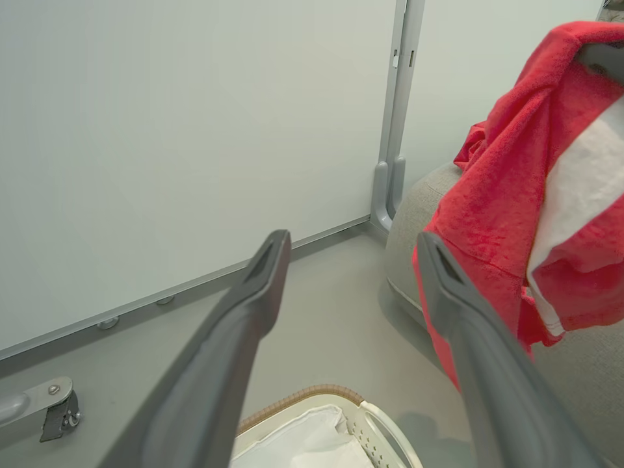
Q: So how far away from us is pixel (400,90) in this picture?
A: 0.742 m
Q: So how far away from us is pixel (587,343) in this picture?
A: 0.343 m
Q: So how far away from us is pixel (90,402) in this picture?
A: 0.571 m
